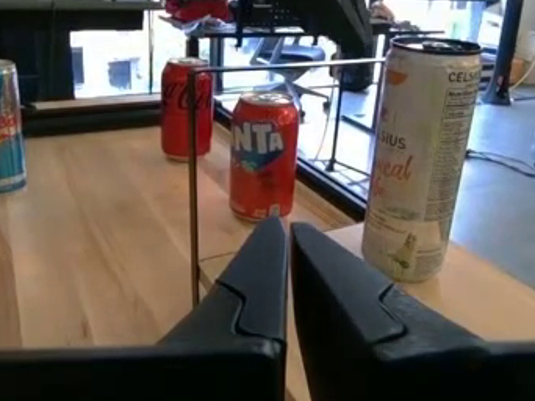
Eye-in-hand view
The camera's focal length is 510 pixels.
Calculate the gripper-frame translation, excluding approach, that aligns the gripper with the can near [434, 65].
[A] 9.3 centimetres to the left / 0.2 centimetres up
[B] 9.3 centimetres to the right / 0.2 centimetres up
=> B
